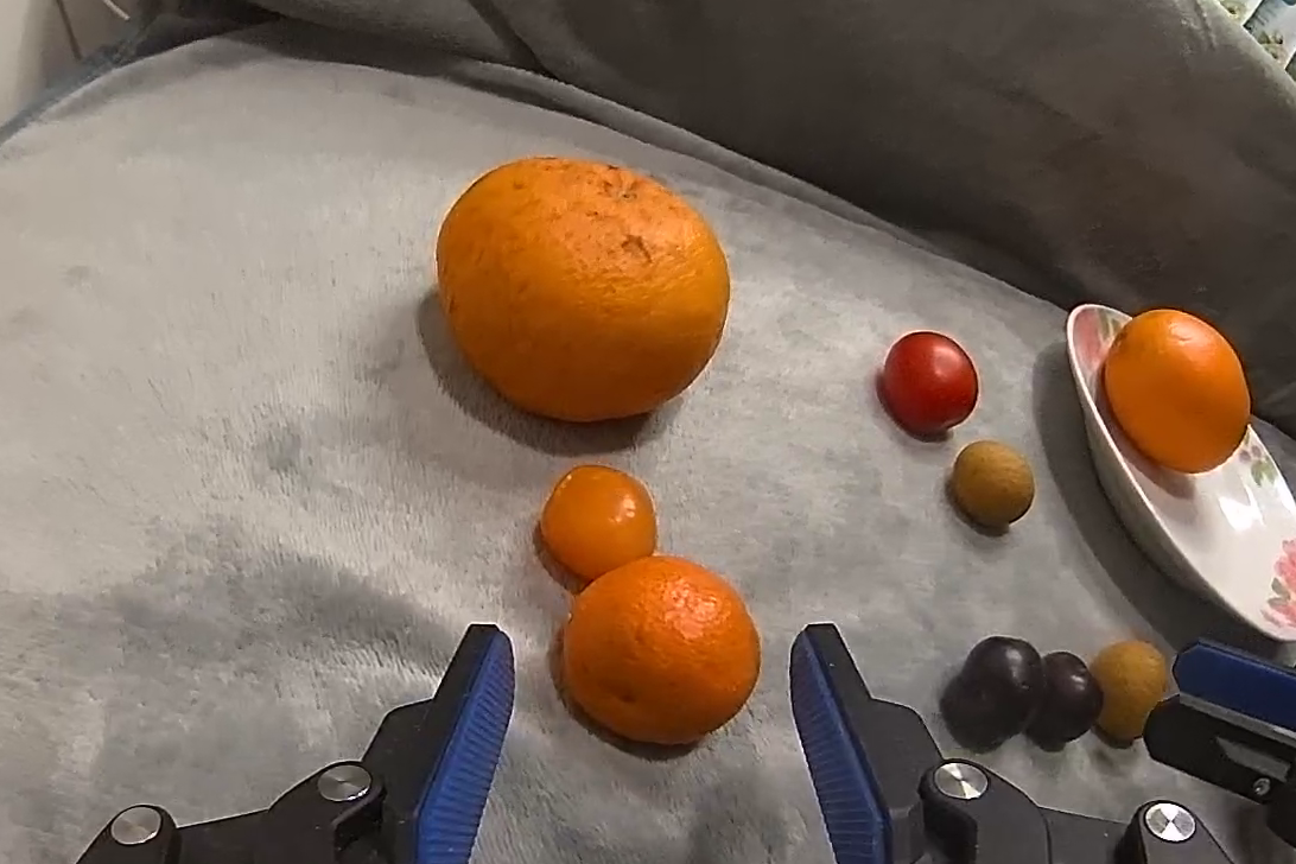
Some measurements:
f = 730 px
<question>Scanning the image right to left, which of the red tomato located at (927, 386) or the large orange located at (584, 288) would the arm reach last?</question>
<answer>The large orange.</answer>
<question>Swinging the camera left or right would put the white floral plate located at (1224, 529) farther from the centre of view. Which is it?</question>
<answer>Left.</answer>
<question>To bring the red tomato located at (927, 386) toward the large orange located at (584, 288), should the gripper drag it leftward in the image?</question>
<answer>Yes.</answer>
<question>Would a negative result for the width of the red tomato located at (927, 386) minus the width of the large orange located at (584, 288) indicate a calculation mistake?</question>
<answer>No.</answer>
